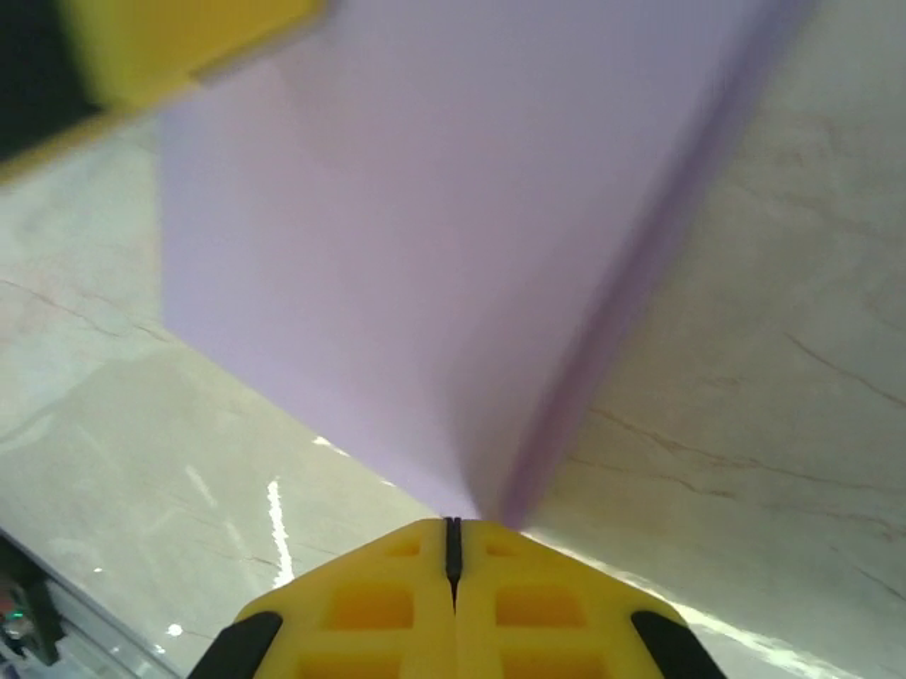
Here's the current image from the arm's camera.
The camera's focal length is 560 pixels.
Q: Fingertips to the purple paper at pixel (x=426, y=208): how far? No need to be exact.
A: 6 centimetres
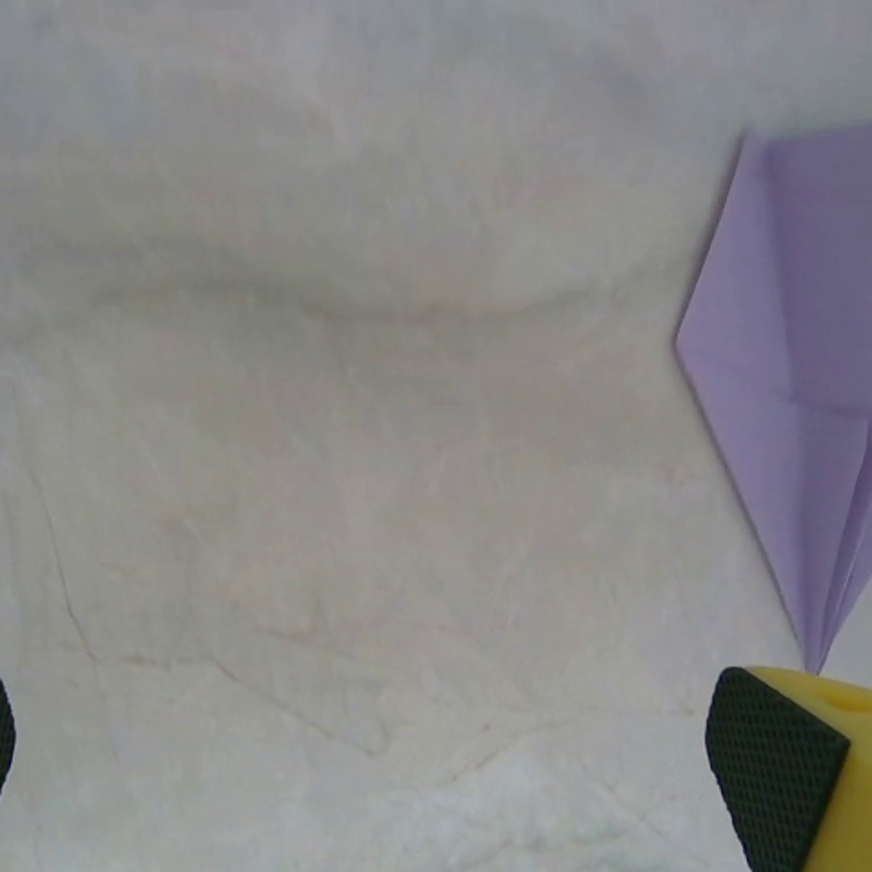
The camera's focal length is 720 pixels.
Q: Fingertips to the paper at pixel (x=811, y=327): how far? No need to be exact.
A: 27 centimetres
